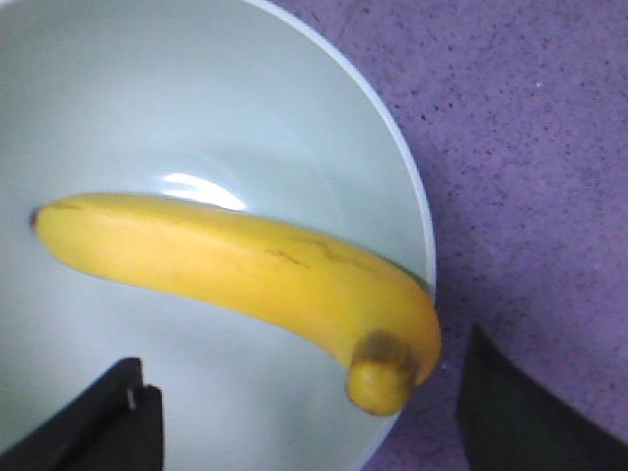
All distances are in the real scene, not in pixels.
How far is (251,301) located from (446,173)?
0.497 ft

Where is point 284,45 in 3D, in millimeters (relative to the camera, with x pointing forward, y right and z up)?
(216, -11, 71)

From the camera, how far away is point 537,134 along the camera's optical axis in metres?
0.334

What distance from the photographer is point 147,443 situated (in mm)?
109

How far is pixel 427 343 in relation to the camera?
20.4cm

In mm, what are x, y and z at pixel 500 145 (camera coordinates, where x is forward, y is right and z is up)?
(330, 105, 51)

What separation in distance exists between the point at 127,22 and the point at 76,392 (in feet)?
0.508

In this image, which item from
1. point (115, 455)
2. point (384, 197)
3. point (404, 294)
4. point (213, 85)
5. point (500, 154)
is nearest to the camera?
point (115, 455)

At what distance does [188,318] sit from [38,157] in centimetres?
9.8

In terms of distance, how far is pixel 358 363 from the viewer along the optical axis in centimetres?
18.5

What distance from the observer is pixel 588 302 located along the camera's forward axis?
0.329m

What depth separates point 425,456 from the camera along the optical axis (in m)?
0.301

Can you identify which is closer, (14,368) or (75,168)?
(14,368)

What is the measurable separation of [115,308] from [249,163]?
0.306ft

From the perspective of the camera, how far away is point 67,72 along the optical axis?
0.740 ft

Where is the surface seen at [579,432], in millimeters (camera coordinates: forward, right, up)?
(82, 37, -27)

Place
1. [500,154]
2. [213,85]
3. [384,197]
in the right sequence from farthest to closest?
[500,154] → [213,85] → [384,197]

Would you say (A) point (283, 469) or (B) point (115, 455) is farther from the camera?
(A) point (283, 469)

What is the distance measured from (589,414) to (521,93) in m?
0.181

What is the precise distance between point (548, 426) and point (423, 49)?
27.7cm

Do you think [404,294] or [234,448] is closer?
[404,294]

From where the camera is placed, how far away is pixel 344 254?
0.221 meters

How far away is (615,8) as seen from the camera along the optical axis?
13.89 inches
